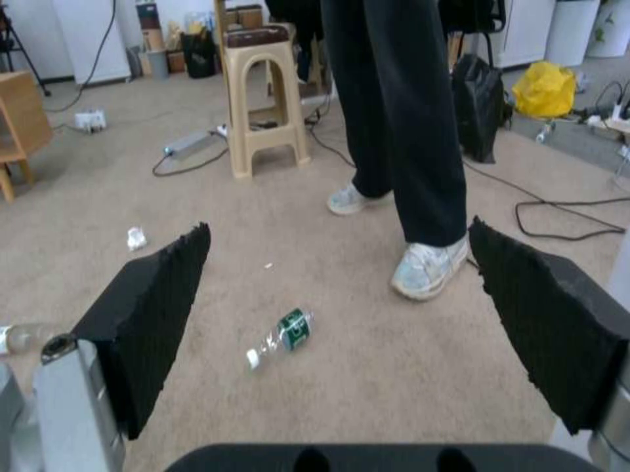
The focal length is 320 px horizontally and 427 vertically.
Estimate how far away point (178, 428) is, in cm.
64.9
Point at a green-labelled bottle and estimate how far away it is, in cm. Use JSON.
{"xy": [281, 337], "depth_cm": 75.8}
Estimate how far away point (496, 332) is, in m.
0.77
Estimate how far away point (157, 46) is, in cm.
361.2
